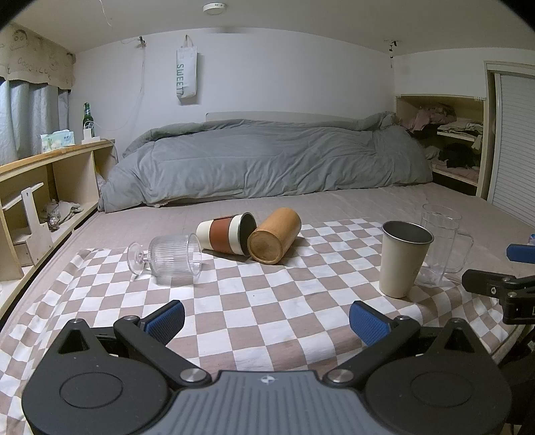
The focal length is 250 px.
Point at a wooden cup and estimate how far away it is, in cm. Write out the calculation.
Position in the image: (268, 243)
Opposite edges: (262, 223), (288, 248)
Size in the image = sqrt((288 - 262)^2 + (248 - 223)^2) = 36 px
True size ≈ 6.3 cm
Depth = focal length * true size / size in the image = 250 * 6.3 / 36 = 43.8 cm
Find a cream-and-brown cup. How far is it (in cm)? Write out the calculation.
Position in the image: (225, 234)
Opposite edges: (222, 252), (228, 216)
Size in the image = sqrt((228 - 222)^2 + (252 - 216)^2) = 36 px
True size ≈ 6.7 cm
Depth = focal length * true size / size in the image = 250 * 6.7 / 36 = 46.5 cm
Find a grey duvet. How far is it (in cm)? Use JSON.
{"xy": [234, 157], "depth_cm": 107.8}
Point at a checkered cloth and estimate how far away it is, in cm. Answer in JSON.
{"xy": [253, 316], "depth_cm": 32.5}
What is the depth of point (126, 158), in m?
0.96
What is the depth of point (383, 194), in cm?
113.1
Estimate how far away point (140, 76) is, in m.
1.04
